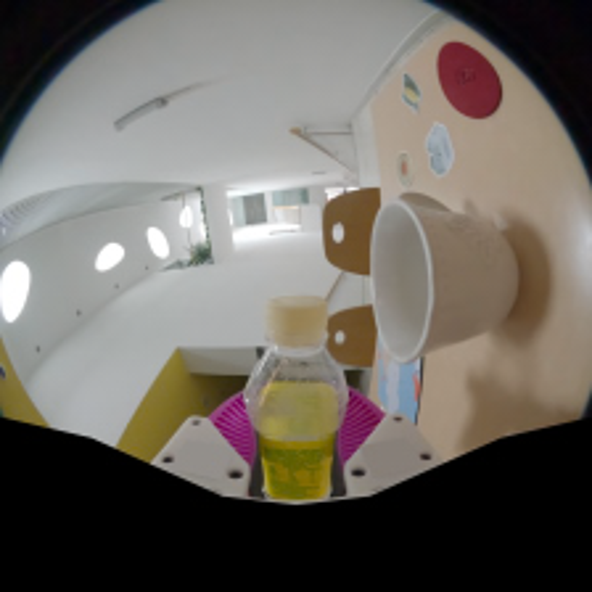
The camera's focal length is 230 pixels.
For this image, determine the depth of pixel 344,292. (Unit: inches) 190.8
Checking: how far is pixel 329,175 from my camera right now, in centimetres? 704.9
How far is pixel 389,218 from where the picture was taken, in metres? 0.140
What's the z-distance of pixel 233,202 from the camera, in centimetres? 866.3
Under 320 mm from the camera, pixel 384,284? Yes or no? Yes
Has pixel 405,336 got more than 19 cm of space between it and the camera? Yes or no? No
